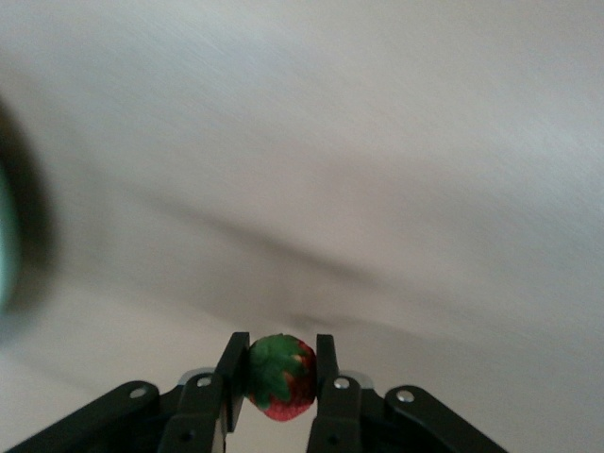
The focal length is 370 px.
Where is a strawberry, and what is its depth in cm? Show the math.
Location: (280, 377)
Endpoints: (271, 418), (291, 335)
Size in pixels = sqrt((291 - 271)**2 + (418 - 335)**2) = 85 px
Physical size ~ 3.2 cm
Distance = focal length * physical size / size in pixels = 370 * 3.2 / 85 = 13.9 cm
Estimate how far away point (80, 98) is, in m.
0.181
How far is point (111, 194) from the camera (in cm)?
19.2
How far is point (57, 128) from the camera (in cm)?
18.8
